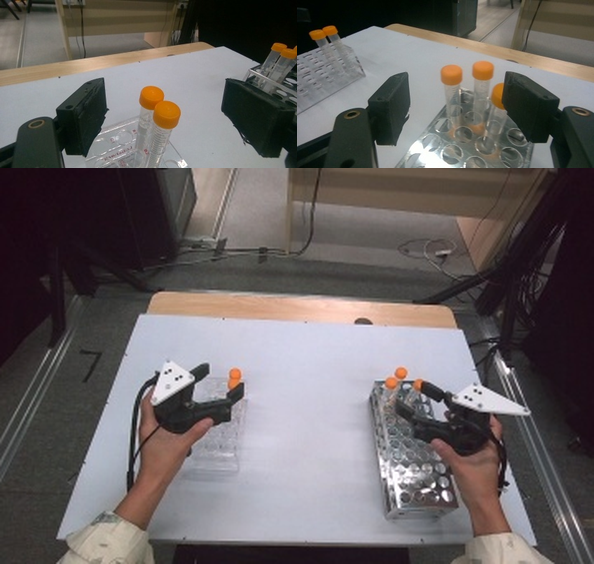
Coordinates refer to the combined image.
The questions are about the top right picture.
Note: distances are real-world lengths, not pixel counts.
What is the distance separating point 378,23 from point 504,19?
7.491ft

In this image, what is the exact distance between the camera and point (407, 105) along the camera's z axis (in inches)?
3.81

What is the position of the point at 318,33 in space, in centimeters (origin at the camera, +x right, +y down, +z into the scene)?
(-22.3, -8.9, 26.6)

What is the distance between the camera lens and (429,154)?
0.141 metres

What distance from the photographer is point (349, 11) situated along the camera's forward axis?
0.908m

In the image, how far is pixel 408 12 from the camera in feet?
4.488

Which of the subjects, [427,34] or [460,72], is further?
[427,34]

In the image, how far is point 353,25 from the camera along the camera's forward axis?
0.958m

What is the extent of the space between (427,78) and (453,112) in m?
0.189

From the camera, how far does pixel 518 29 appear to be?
1.431 metres

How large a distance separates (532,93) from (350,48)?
348 mm

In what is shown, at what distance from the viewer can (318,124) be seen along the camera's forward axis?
264 millimetres

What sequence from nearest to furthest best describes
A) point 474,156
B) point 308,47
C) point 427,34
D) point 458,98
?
point 474,156 < point 458,98 < point 427,34 < point 308,47

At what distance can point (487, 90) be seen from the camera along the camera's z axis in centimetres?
16.4

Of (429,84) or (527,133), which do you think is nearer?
(527,133)

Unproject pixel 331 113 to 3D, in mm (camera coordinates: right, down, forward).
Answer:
(-213, 56, 281)

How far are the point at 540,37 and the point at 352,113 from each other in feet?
7.773
